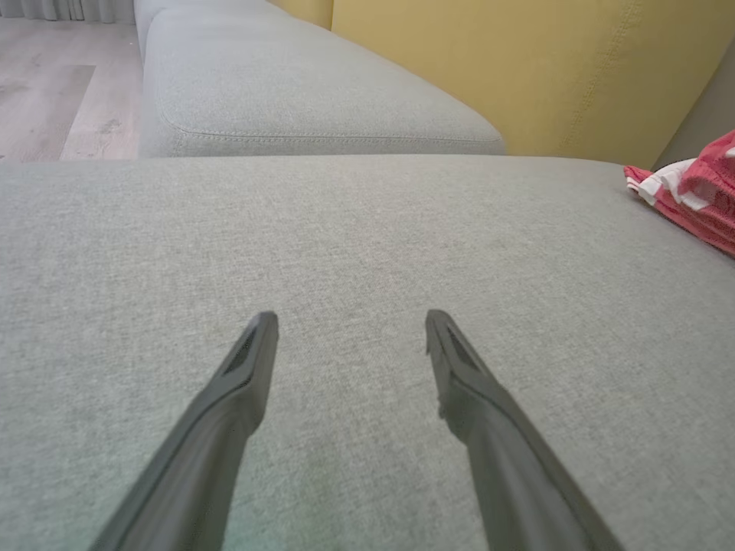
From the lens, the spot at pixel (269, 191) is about 10 inches away.
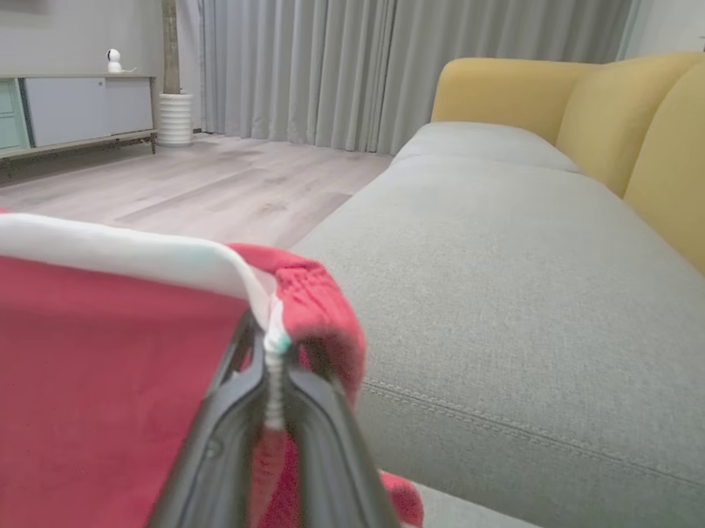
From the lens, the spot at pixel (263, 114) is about 142 inches away.
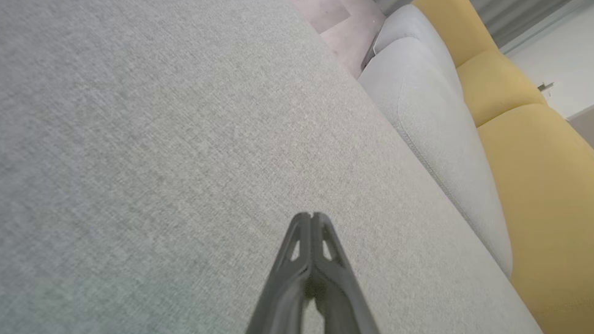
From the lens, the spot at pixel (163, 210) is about 5 inches away.
